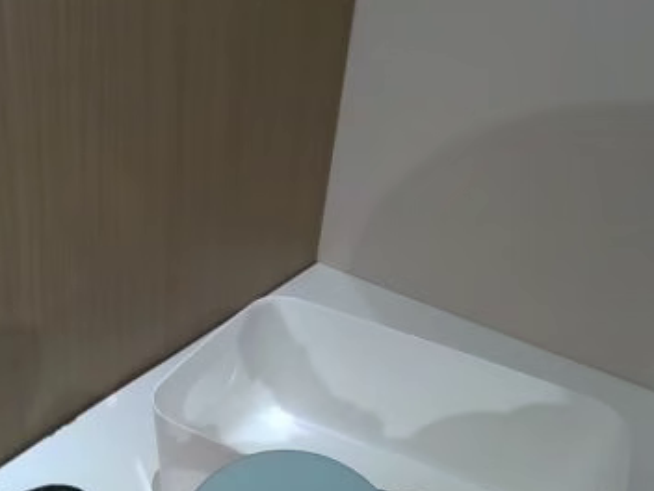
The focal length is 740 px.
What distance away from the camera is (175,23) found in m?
0.577

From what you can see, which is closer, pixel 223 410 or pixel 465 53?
pixel 223 410

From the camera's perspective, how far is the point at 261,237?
806mm

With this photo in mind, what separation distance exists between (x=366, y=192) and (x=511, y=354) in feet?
0.811

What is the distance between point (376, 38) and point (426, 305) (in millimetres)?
311

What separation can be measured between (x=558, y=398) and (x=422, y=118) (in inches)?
14.64

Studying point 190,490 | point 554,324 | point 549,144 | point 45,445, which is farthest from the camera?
point 554,324

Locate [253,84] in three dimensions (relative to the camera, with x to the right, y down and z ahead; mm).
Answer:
(-70, -151, 697)

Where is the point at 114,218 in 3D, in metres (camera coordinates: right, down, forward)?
(-0.173, -0.022, 0.585)

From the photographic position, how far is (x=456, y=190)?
32.65 inches

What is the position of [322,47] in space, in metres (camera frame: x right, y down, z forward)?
(-0.007, -0.206, 0.785)

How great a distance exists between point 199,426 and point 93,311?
0.443 feet

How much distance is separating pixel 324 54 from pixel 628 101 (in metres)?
0.301

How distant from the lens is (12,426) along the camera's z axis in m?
0.552

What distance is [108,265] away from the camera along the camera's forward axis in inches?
23.47

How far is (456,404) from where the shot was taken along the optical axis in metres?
0.594

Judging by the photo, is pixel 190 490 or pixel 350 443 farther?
pixel 350 443

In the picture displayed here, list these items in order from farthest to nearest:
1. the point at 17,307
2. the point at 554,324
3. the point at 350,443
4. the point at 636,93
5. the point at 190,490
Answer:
the point at 554,324 > the point at 636,93 > the point at 350,443 > the point at 17,307 > the point at 190,490

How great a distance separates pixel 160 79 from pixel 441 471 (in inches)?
15.59

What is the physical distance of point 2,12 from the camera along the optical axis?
1.435 feet

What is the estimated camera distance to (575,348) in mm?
820

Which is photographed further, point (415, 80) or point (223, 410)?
point (415, 80)

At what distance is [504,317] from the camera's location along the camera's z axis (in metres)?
0.848
